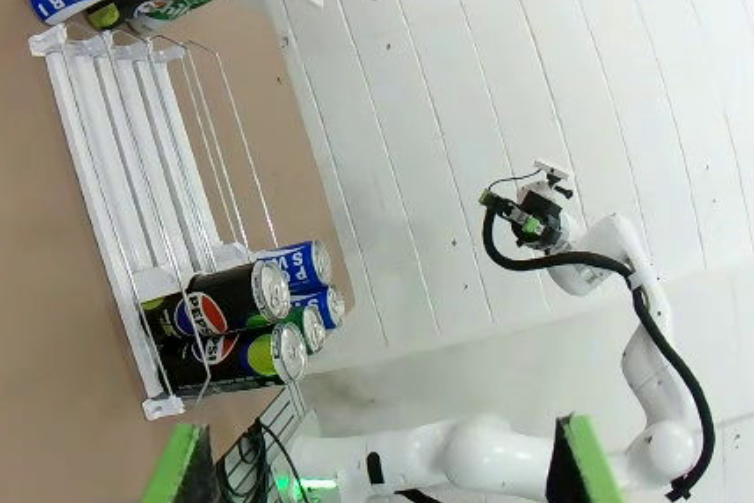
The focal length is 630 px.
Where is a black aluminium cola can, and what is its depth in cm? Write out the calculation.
Pixel: (225, 298)
Edge pixels: (147, 319), (287, 287)
Size in the image = sqrt((287 - 147)^2 + (319 - 287)^2) = 144 px
True size ≈ 13.6 cm
Depth = focal length * true size / size in the image = 630 * 13.6 / 144 = 59.5 cm
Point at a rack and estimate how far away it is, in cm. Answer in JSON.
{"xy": [146, 201], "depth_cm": 65.7}
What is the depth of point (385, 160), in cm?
200.8
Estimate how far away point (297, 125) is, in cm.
116.6
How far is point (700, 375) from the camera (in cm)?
176.6
